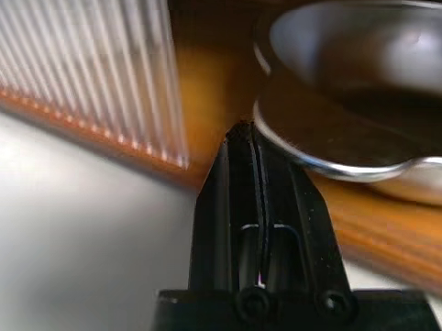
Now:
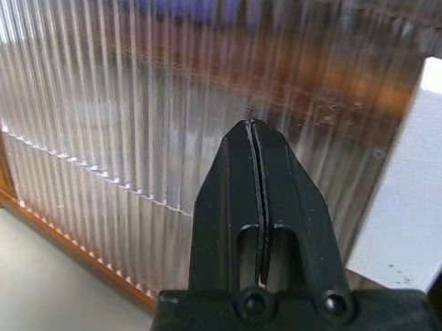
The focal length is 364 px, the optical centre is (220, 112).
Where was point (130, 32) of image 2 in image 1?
out of view
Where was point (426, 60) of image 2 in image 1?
out of view
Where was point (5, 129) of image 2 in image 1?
out of view
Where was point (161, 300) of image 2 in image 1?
on the gripper
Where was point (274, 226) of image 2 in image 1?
on the gripper
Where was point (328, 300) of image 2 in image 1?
on the gripper
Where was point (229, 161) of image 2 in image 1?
on the gripper
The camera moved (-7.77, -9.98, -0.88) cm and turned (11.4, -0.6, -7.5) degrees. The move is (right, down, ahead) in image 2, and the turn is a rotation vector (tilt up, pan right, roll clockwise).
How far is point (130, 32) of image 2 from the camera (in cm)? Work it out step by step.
Match in image 1: out of view, so can't triangulate
Depth ≈ 12.8 cm
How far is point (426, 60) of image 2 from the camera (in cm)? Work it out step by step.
Match in image 1: out of view, so can't triangulate
Depth ≈ 8.0 cm
